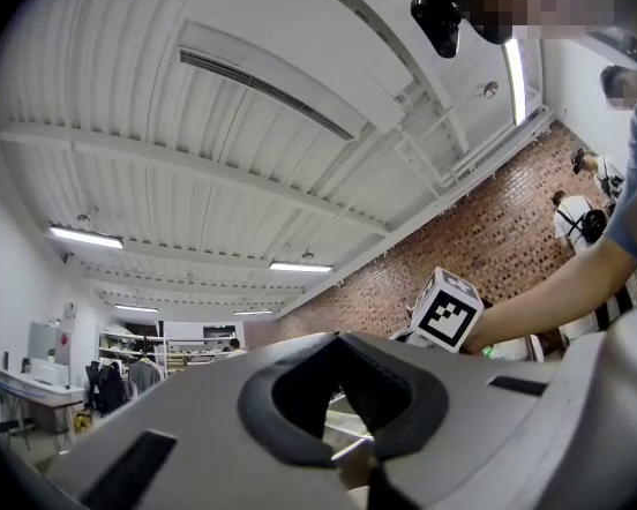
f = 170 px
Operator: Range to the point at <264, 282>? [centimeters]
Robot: 404.1 cm
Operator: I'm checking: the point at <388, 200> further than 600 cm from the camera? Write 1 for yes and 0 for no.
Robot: 0
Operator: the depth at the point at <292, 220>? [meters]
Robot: 2.463 m
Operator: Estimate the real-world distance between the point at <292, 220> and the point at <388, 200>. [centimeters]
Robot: 150.8 cm
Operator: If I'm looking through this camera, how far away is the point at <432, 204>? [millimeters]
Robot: 2440 mm
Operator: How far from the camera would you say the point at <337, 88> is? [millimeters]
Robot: 869 mm
